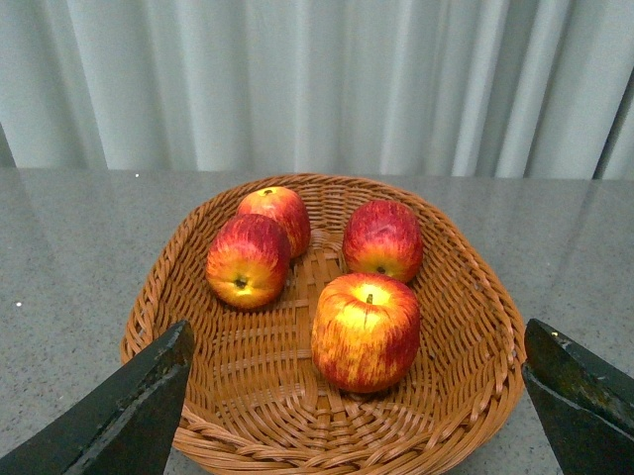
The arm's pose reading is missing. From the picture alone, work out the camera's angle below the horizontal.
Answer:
29°
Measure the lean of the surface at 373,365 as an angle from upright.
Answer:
8°
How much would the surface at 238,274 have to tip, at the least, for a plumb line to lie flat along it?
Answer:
1°
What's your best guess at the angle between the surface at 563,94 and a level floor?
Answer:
87°
